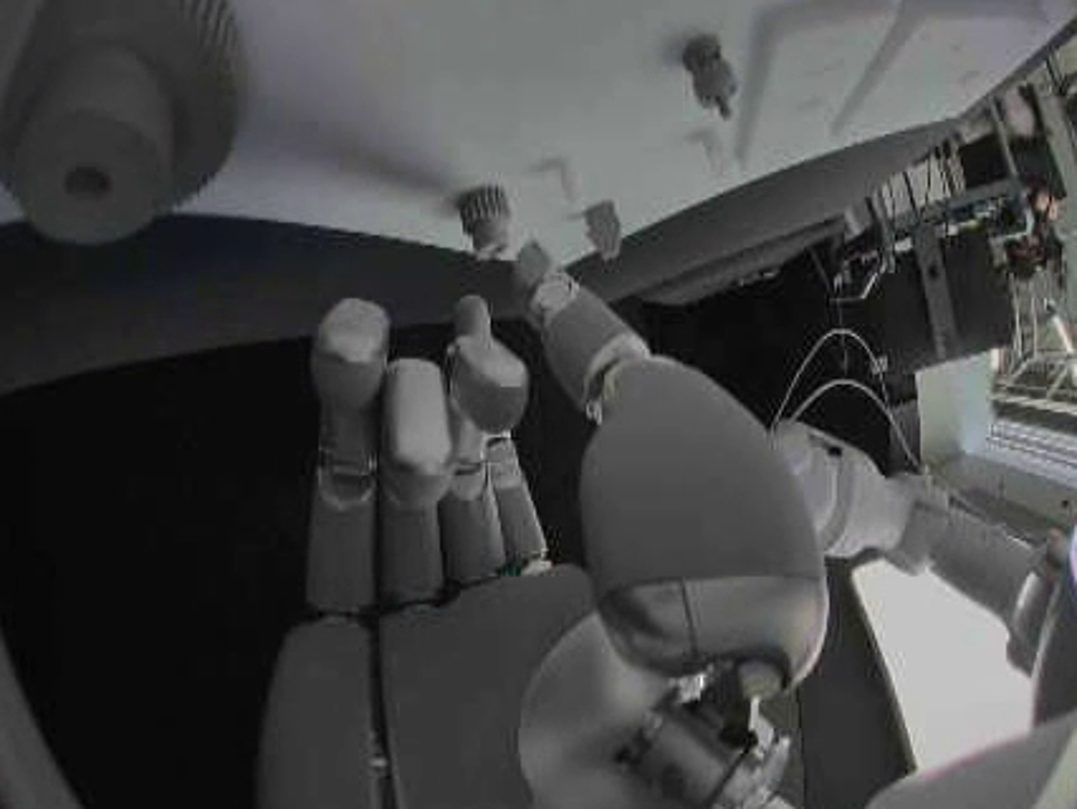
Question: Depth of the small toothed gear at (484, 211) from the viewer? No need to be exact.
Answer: Around 13 centimetres.

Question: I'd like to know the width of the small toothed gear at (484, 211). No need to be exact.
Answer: 2 centimetres wide.

